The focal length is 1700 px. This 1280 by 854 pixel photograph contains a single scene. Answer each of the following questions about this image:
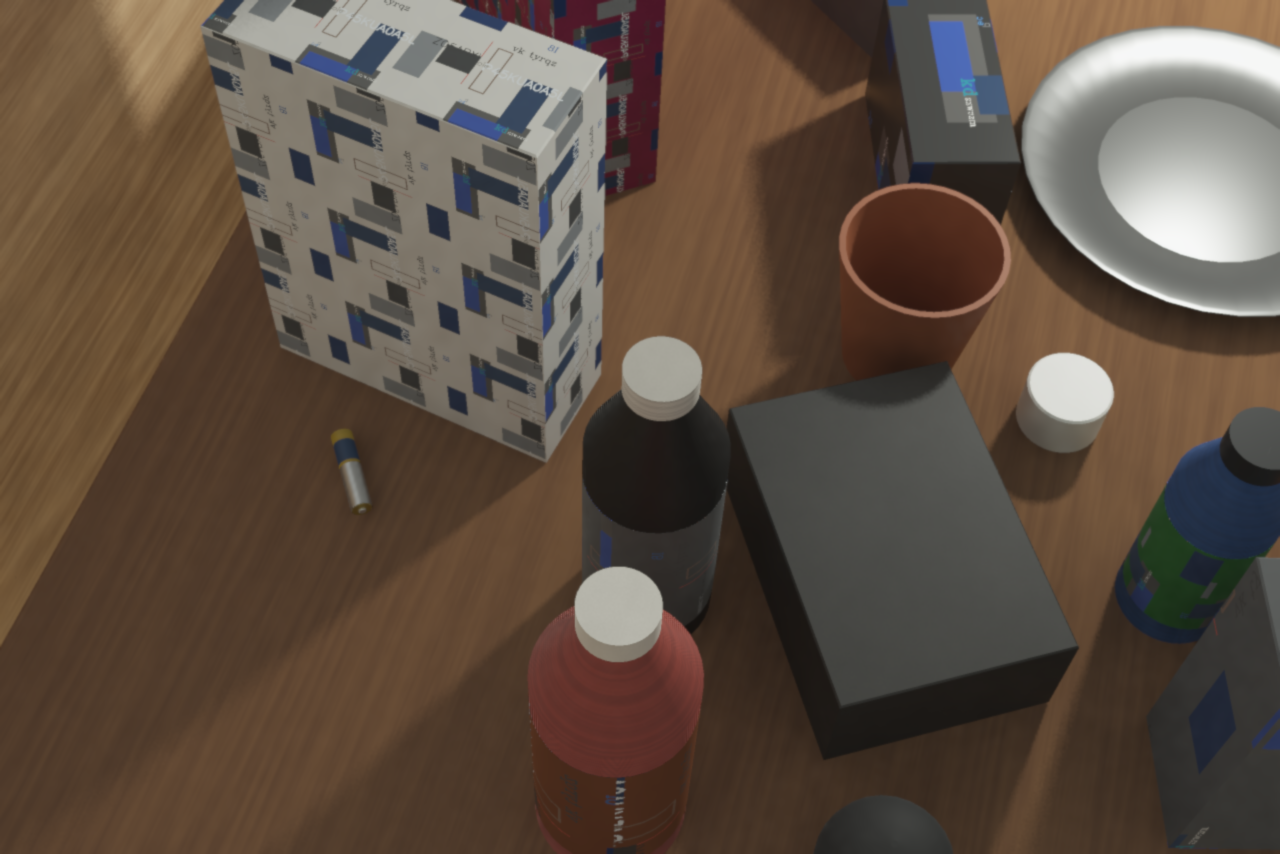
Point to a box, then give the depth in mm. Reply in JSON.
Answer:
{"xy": [424, 201], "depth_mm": 699}

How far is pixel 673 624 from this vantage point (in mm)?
623

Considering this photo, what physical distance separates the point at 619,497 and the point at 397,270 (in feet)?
0.527

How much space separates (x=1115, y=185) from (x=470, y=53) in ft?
1.370

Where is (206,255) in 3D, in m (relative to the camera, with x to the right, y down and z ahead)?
(-0.319, -0.126, 1.248)

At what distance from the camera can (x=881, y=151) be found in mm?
917

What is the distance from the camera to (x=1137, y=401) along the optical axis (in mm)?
856

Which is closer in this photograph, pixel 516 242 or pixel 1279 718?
pixel 1279 718

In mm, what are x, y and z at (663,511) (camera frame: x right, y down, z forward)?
(9, 33, 669)

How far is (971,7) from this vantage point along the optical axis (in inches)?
35.33

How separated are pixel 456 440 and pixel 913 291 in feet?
0.802

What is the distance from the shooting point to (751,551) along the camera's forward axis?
0.796 metres

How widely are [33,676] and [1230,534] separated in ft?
1.711

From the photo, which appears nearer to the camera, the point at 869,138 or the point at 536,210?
the point at 536,210

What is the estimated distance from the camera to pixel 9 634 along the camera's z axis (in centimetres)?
76.8

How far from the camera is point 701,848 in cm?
72.3

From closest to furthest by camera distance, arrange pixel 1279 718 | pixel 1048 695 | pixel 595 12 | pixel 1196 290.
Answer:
pixel 1279 718, pixel 1048 695, pixel 595 12, pixel 1196 290

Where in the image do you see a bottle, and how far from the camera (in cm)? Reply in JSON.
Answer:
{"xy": [1205, 530], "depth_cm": 70.6}

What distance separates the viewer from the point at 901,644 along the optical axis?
0.715m
